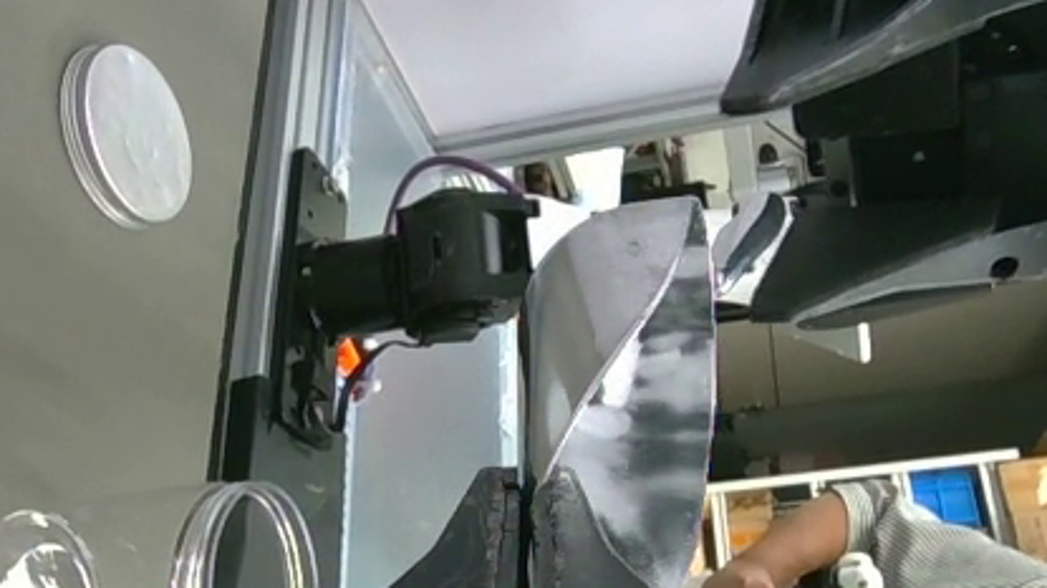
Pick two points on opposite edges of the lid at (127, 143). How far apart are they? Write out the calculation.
Actual size ≈ 8.5 cm
Edge pixels: (95, 46), (154, 223)
Size in the image = √((154 − 95)² + (223 − 46)²) = 187 px
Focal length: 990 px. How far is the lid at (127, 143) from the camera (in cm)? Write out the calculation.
Distance from the camera = focal length × actual size ÷ size in the image = 990 × 8.5 ÷ 187 = 45.0 cm
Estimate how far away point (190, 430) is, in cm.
49.8
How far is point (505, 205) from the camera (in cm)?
59.2
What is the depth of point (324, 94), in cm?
71.5
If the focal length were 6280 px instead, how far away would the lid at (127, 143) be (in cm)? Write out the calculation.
Distance from the camera = focal length × actual size ÷ size in the image = 6280 × 8.5 ÷ 187 = 285.5 cm
